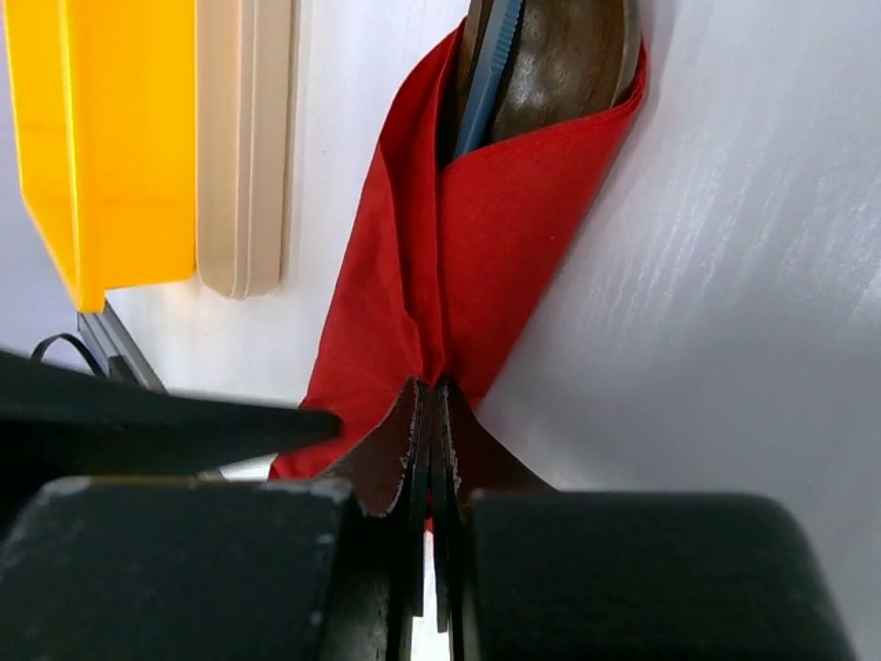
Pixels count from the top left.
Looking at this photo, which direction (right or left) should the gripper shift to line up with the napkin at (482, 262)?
right

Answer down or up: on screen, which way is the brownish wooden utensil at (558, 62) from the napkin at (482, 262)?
up

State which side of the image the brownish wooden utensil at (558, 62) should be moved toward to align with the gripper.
left

